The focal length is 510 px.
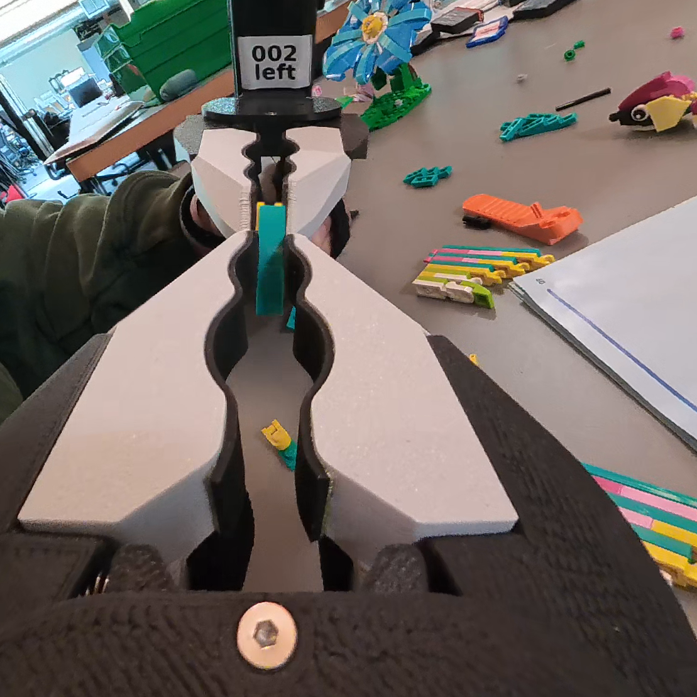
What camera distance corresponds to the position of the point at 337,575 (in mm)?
170

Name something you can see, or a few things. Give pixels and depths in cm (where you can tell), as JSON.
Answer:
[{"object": "loose yellow clip", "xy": [276, 432], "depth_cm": 21.4}, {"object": "teal strip", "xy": [270, 259]}]

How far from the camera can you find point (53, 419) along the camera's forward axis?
7.5cm

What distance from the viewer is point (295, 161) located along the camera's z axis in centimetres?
18.2

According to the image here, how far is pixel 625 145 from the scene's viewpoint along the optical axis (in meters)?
0.288

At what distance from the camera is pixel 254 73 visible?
256mm

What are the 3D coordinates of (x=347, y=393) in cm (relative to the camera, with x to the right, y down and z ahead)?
(-0.1, 0.7, 8.6)

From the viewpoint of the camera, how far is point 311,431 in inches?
3.09

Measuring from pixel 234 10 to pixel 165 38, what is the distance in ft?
1.974

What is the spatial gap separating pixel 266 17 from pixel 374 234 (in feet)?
0.460

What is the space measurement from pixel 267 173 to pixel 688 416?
18.7cm

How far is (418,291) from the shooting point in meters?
0.255

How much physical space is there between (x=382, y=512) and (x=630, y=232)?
0.212m

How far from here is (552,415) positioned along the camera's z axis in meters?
0.186

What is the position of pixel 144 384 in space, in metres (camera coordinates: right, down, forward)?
(-0.035, 0.006, 0.082)
